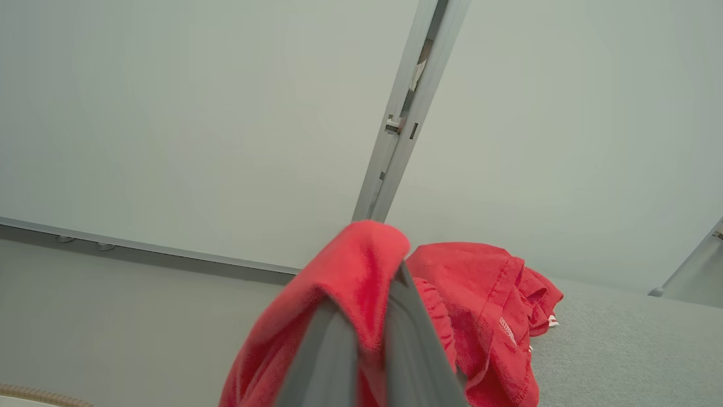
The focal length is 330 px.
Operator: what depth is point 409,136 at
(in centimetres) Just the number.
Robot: 69.5
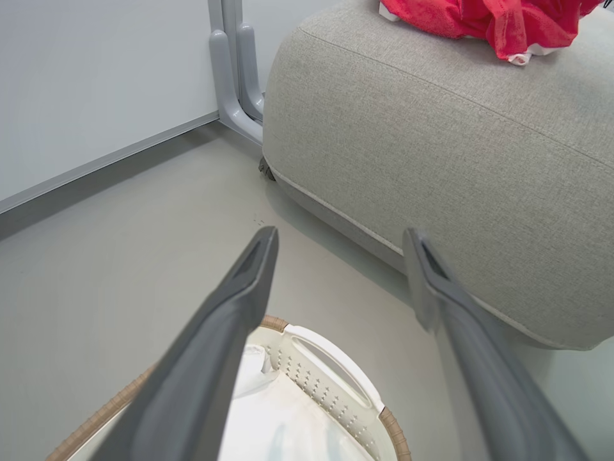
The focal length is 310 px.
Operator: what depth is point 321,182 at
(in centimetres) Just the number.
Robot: 45.6
